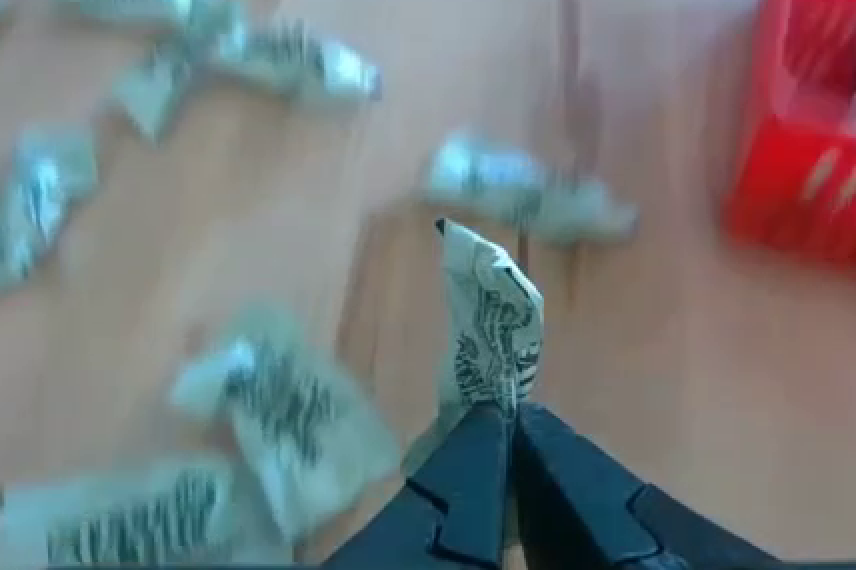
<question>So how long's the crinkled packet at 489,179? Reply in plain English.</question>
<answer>The longest measurement of the crinkled packet at 489,179 is around 6.0 cm.</answer>
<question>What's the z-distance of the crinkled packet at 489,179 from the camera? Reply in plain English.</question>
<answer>From where the picture was taken, the crinkled packet at 489,179 is about 18.0 cm away.</answer>
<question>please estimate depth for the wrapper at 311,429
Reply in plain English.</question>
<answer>The distance between the lens and the wrapper at 311,429 is 14.7 cm.</answer>
